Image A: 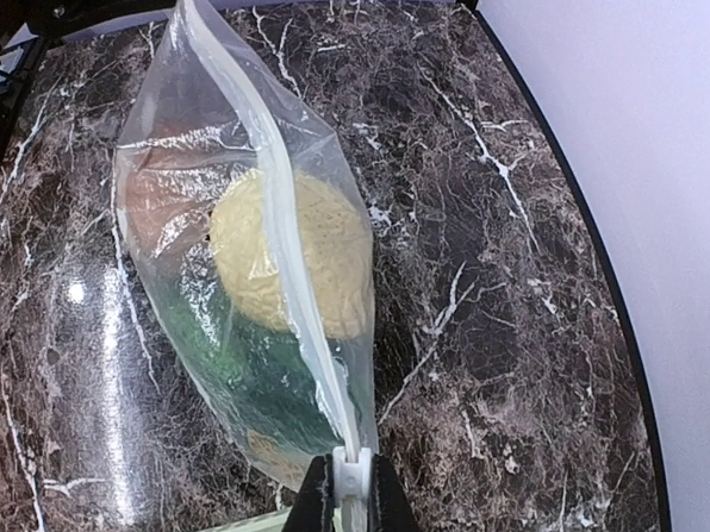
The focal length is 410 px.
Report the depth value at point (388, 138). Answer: 43.3 cm
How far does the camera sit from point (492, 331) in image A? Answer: 35.8 cm
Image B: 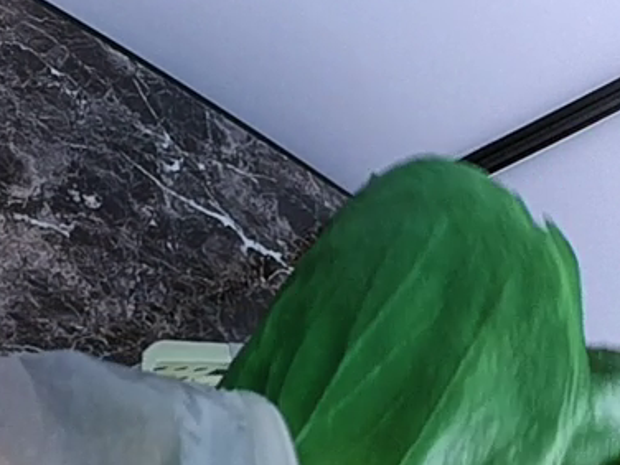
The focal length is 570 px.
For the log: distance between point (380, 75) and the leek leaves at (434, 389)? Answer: 56.2 cm
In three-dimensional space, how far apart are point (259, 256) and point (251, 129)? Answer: 19.1 cm
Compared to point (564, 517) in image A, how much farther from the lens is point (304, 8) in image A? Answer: 23.1 cm
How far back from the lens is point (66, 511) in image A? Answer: 25.2 cm
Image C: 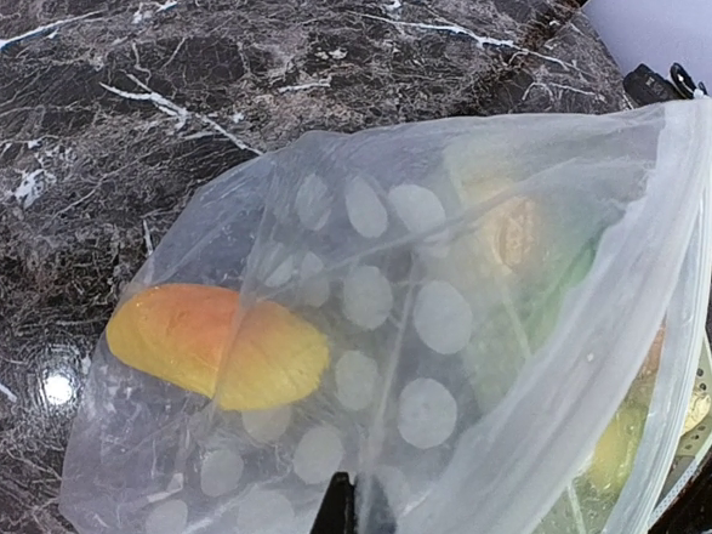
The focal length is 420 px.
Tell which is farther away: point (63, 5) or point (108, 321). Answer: point (63, 5)
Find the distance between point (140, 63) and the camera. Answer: 26.5 cm
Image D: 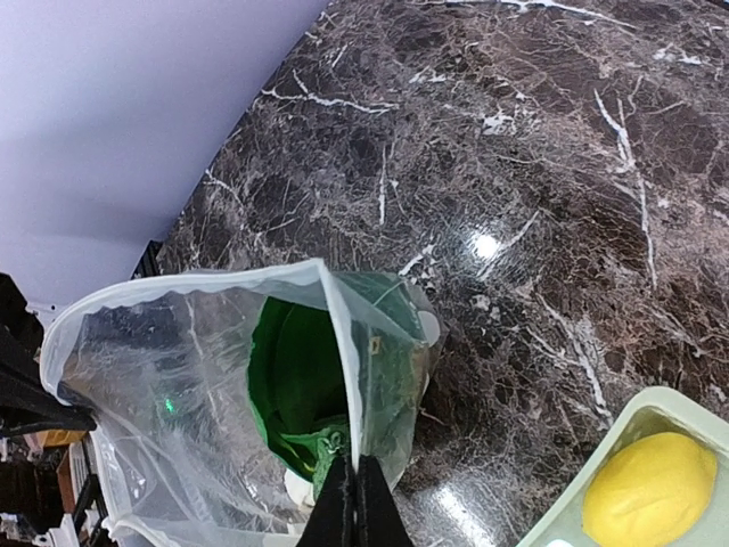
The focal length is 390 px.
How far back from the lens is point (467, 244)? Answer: 30.6 cm
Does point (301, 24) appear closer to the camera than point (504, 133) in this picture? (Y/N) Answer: N
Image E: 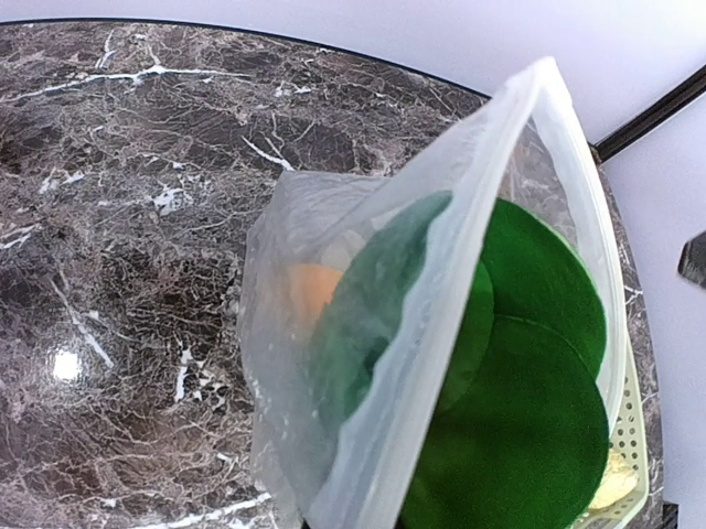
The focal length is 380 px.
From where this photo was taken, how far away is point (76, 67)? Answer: 29.4 cm
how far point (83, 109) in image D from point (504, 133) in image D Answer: 58.0 cm
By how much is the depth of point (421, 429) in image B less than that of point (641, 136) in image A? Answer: 24.9 cm
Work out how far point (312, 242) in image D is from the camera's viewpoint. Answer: 41.3 cm
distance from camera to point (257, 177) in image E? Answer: 32.5 cm
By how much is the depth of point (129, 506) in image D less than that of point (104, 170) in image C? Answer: 9.0 cm
